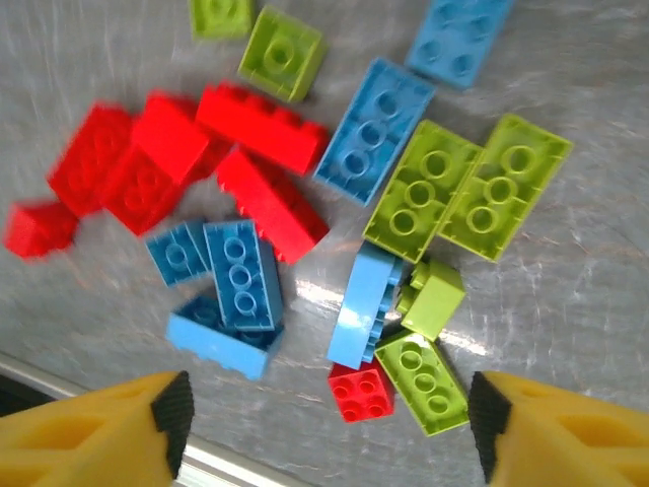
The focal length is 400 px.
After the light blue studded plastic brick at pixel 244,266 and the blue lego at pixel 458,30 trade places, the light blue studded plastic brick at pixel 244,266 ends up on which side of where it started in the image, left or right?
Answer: right
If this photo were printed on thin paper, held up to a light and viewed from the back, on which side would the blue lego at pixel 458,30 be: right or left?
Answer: left
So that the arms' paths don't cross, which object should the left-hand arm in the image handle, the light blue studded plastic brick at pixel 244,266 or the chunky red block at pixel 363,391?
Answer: the light blue studded plastic brick
